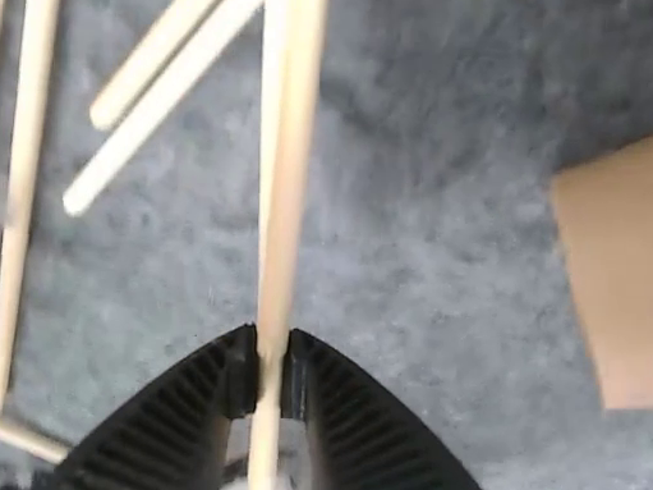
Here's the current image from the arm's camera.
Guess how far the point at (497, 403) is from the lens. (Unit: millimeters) The depth is 202mm.
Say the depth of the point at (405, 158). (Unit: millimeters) 141mm.
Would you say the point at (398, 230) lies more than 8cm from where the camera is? yes
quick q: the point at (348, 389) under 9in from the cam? yes
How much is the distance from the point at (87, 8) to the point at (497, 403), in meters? The distance is about 0.172m.
